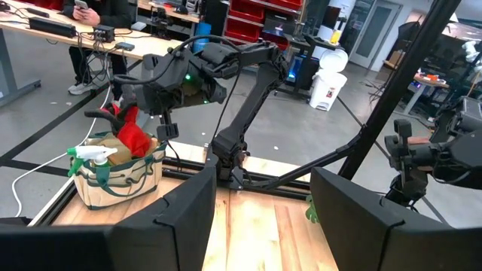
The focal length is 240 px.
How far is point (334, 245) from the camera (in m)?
0.085
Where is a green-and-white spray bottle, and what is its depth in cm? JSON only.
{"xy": [94, 153], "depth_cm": 51.9}
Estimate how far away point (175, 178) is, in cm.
73.2
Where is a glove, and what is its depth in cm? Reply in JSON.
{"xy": [128, 132], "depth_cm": 57.2}
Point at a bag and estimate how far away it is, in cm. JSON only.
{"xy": [111, 184], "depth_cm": 53.1}
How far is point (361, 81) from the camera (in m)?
5.685
